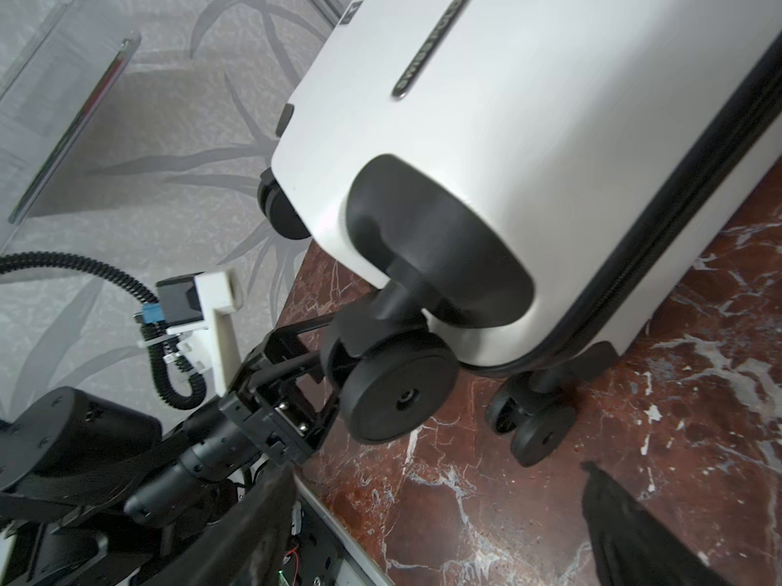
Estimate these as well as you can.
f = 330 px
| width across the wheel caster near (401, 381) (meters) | 0.052 |
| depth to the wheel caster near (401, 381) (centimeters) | 14.0 |
